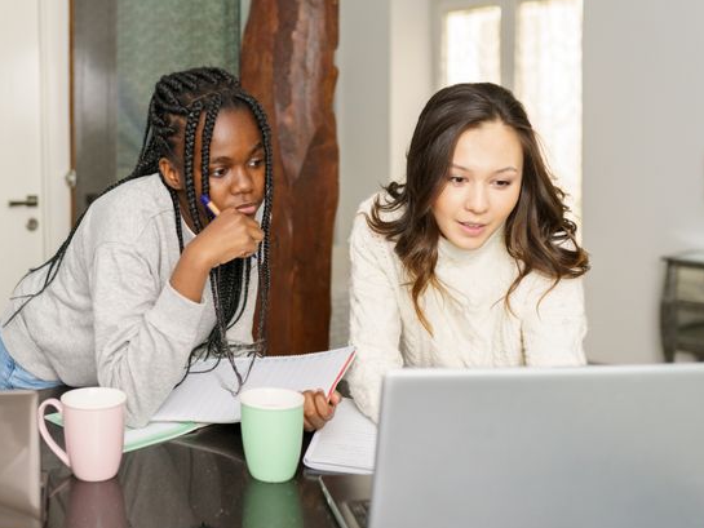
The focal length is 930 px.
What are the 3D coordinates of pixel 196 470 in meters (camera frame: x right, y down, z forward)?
(-0.17, 0.23, 1.04)

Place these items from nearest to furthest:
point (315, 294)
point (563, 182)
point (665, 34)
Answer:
1. point (315, 294)
2. point (665, 34)
3. point (563, 182)

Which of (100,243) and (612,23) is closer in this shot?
(100,243)

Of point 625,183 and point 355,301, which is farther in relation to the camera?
point 625,183

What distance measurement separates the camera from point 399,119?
17.6ft

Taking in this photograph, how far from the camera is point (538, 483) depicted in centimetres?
72

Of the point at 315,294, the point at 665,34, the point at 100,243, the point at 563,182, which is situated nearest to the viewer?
the point at 100,243

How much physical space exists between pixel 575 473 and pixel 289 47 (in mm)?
2165

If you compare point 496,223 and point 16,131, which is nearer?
point 496,223

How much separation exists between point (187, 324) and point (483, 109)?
51 centimetres

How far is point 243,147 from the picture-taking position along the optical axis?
1278 millimetres

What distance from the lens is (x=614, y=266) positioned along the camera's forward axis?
4.58 meters

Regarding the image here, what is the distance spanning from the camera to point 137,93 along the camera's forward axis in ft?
11.8

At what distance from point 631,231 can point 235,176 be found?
3539 millimetres

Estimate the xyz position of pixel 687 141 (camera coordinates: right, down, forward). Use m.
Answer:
(1.53, -0.56, 4.21)

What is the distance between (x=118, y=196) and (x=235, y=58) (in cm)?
266

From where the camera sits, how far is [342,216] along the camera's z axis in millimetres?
5652

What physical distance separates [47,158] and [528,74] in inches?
109

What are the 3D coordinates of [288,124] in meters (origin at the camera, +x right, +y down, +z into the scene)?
(-0.19, -0.41, 2.73)

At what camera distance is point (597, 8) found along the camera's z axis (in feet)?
14.8

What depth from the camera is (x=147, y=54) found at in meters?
3.64

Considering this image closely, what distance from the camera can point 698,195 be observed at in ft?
13.8

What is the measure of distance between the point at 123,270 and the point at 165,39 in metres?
2.67
